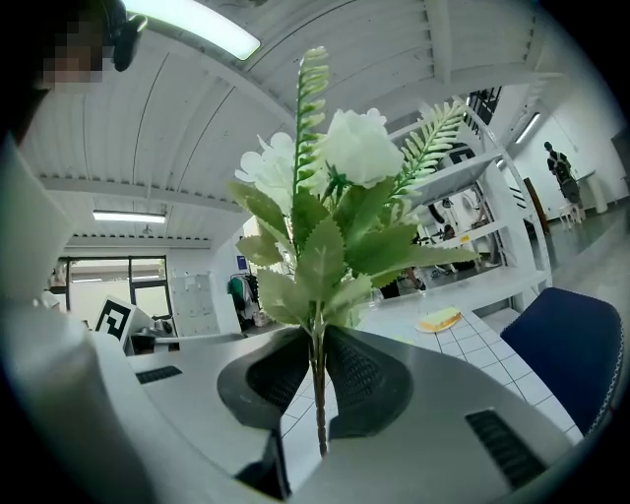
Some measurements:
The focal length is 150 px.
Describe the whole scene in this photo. A gripper holds a bunch of white flowers with green leaves upright in front of the camera. Behind it are a white surface with a grid of lines, a dark blue chair and white shelving. The setting is a large, bright indoor room with a pale ceiling, strip lights and windows at the back.
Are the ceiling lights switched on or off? The ceiling lights are switched on.
Depth of the spot at (257, 122) from the viewer (m)? Return JSON. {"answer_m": 1.34}
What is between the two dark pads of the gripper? The stems of the artificial-looking flowers
Which of the spot at (195, 293) and the spot at (205, 270) is at the front, depth-wise? Return JSON. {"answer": "spot at (195, 293)"}
How far does the camera sit from the point at pixel (318, 385) (m)? Return JSON. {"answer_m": 0.09}
